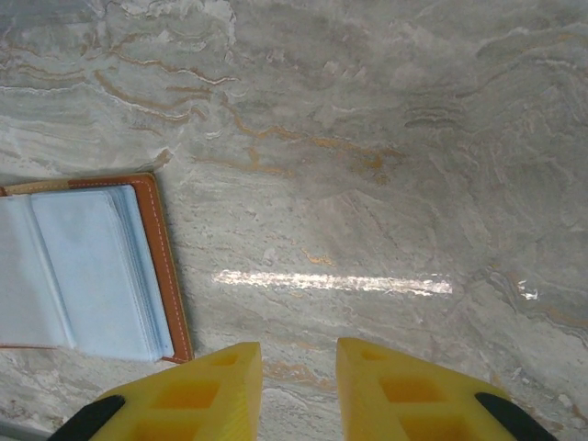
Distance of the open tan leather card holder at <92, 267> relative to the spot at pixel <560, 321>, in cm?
21.4 centimeters
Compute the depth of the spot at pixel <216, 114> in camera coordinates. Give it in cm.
15.4 centimeters
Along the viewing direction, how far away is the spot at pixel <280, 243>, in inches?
6.4 inches
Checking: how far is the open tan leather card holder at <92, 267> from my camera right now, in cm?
18.6 centimeters
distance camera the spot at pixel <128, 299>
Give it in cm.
18.3 centimeters
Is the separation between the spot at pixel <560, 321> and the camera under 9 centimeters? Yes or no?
no
